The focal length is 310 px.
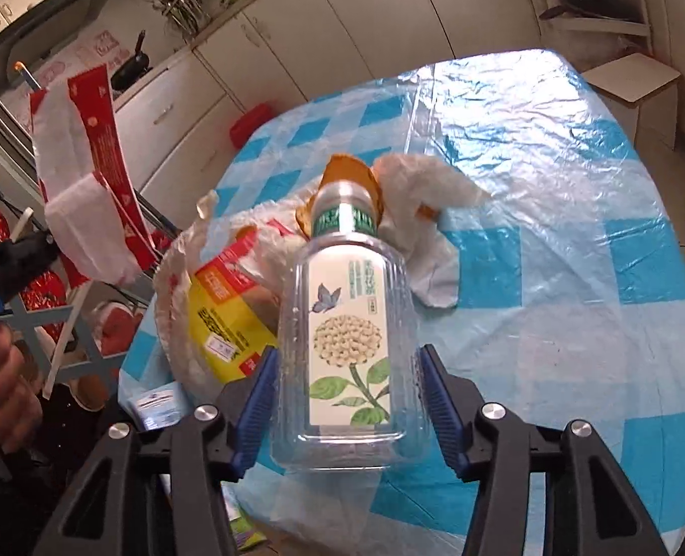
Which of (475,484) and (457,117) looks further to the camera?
(457,117)

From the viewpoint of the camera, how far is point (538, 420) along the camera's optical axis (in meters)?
0.110

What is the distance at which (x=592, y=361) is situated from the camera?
0.109 m

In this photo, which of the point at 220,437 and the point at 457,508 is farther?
the point at 457,508

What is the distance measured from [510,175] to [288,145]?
31.2 centimetres

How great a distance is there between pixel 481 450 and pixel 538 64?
406mm

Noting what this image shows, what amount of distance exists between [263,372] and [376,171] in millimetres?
149

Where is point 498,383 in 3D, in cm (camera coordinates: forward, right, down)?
(13.1, 7.6, 5.2)

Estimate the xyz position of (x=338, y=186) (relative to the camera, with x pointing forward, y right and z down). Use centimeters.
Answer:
(17.7, -0.3, -5.4)

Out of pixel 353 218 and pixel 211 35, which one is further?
pixel 211 35

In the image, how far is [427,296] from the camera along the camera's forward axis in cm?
17.7

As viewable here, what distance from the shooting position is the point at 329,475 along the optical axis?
0.475 feet

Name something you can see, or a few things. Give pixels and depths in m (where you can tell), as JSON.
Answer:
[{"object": "table", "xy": [577, 182], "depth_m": 0.161}, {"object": "clear bottle", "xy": [348, 338]}]

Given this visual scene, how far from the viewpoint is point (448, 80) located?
30.9 centimetres

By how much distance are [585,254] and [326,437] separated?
16.6 centimetres

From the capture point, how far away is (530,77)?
24.1 cm

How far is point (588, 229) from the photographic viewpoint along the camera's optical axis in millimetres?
142

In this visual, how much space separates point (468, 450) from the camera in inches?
2.64
